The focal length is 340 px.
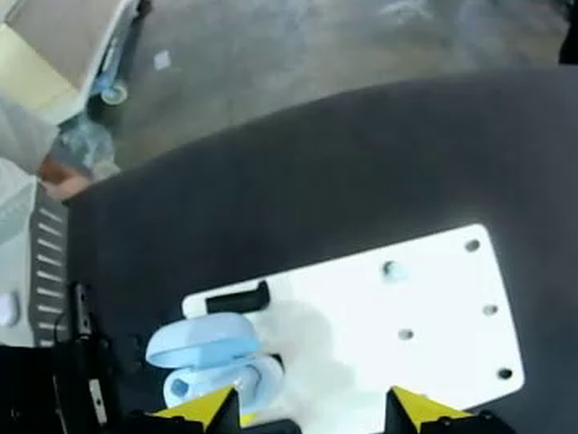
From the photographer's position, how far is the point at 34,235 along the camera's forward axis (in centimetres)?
32.3

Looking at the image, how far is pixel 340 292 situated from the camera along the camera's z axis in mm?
288

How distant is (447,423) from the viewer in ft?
0.231

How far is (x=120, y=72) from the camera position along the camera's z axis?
1.581 m

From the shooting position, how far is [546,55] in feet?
3.528

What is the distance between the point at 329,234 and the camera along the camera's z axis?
314 mm

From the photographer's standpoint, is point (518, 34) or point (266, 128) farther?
point (518, 34)

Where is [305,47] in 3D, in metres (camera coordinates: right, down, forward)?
(0.050, -0.714, 1.316)

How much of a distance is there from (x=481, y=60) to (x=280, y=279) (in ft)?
4.309

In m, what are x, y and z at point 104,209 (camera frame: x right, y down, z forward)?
(-0.232, -0.017, 0.388)

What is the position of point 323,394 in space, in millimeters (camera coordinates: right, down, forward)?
(27, 150, 262)

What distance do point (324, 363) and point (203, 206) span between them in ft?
0.652

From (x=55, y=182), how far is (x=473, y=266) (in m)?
1.055

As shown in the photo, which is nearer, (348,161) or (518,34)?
(348,161)

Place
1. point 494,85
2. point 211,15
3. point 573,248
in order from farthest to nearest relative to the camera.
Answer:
point 211,15
point 494,85
point 573,248

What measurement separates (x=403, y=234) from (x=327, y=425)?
0.184 meters

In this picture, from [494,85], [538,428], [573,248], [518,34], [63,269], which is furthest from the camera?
[518,34]

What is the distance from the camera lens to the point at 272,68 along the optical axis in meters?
1.310

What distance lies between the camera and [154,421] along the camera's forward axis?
0.260ft

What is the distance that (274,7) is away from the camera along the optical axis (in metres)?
1.474

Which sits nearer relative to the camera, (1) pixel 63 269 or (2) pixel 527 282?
(2) pixel 527 282

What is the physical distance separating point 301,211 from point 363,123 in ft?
0.376

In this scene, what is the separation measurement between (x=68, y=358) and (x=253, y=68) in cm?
137.9
